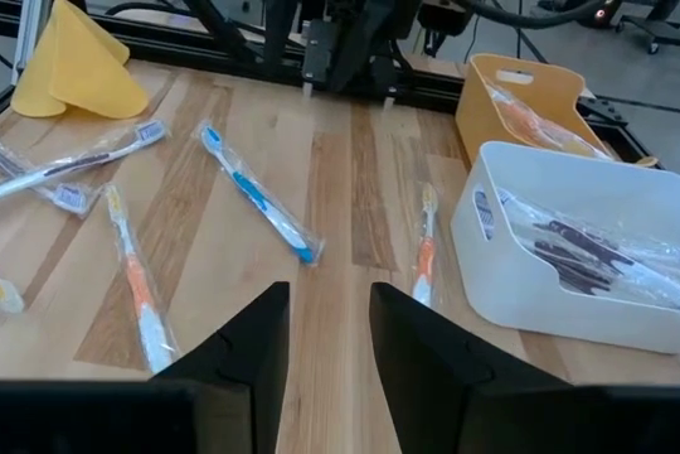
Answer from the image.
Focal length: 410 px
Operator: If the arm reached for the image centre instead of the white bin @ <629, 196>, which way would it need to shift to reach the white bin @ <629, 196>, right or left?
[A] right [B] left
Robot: A
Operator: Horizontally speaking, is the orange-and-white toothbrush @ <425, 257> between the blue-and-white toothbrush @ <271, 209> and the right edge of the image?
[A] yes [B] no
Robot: A
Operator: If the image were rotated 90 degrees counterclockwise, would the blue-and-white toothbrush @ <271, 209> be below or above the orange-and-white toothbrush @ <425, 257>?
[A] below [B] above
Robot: A
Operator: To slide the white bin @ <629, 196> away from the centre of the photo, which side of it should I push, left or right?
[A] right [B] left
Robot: B
